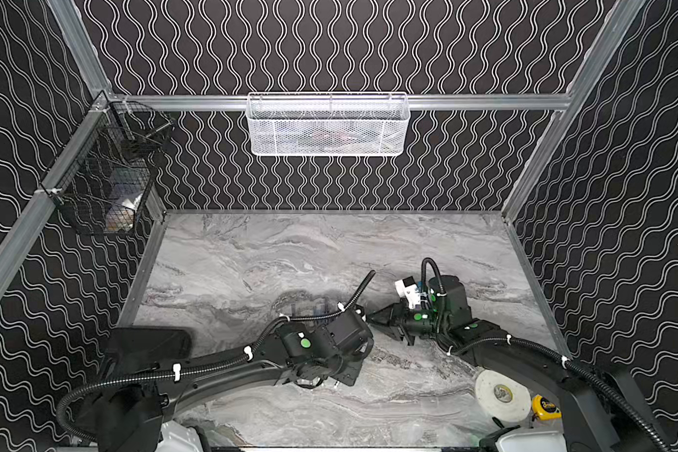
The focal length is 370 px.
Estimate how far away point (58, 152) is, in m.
0.788
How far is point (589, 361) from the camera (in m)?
0.899
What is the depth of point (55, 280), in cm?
77.2
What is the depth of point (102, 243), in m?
0.959
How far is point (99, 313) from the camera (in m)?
0.939
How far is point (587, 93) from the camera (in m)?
0.914
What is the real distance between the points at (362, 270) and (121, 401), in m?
0.748
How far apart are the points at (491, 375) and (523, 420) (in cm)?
10.9
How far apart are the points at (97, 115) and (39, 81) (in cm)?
16.2
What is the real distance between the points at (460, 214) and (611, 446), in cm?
91.8
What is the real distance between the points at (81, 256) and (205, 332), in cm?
34.3
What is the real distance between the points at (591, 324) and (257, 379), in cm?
83.3
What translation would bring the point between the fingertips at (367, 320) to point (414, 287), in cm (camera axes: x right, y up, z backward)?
10.5, 7.6, 1.2
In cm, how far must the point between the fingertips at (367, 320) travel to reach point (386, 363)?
15.0
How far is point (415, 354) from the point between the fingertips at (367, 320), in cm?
18.7
